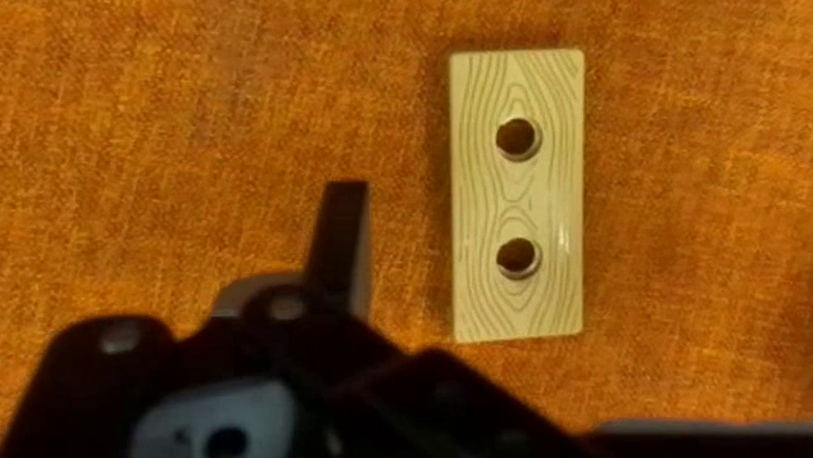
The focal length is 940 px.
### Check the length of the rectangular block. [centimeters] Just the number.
9

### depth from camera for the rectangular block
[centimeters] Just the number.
28

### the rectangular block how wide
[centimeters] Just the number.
4

